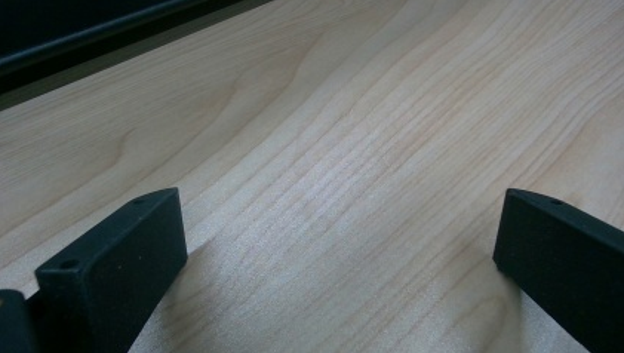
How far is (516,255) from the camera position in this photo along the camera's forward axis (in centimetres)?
7.6

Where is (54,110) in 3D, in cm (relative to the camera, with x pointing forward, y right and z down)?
(12.6, -10.2, -2.6)

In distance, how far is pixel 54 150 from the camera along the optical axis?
0.372 feet

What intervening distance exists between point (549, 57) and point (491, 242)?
0.363 feet

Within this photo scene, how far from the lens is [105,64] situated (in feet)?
0.473

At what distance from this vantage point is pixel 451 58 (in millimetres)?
148

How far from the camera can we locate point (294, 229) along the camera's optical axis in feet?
0.313

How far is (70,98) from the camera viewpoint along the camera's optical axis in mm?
130

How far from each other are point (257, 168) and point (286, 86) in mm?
44

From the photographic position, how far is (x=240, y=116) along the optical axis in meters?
0.124

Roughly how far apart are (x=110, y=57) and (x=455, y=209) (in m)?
0.160

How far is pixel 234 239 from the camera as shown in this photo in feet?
0.306

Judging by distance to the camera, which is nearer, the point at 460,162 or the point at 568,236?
the point at 568,236

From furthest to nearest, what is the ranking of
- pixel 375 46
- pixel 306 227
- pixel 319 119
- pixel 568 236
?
pixel 375 46, pixel 319 119, pixel 306 227, pixel 568 236

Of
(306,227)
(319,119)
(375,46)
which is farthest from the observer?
(375,46)

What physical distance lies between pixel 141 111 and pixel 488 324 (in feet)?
0.442

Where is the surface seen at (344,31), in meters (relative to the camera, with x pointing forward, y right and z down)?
(0.161, 0.016, -0.072)

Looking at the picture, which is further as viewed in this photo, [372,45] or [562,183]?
[372,45]

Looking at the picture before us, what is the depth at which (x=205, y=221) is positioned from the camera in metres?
0.097

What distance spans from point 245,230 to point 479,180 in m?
0.078

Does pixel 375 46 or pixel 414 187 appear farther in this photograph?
pixel 375 46

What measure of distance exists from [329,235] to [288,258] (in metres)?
0.014

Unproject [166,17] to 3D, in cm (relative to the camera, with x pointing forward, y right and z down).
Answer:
(15.7, -7.1, -7.8)
